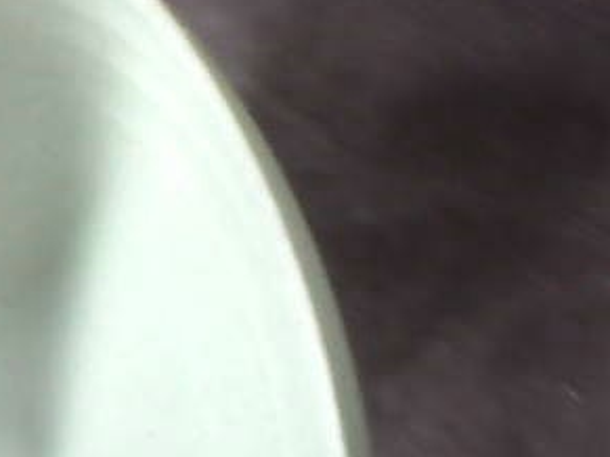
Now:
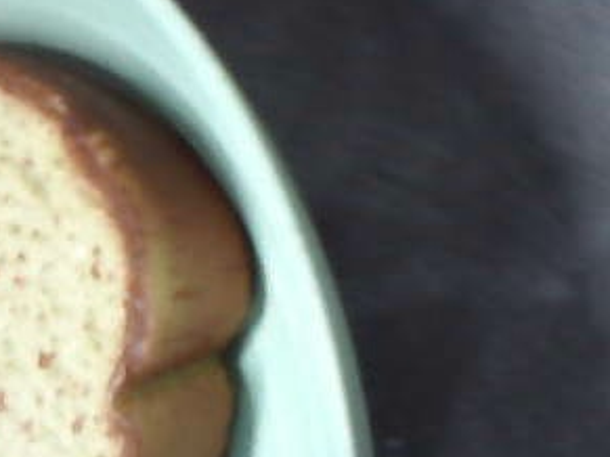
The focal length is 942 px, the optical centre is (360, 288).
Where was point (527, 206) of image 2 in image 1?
out of view
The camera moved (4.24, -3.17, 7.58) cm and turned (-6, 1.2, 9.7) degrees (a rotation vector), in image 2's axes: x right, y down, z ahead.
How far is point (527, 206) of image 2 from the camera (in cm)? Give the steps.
Same point in image 1: out of view, so can't triangulate
Depth by eye ≈ 14.6 cm
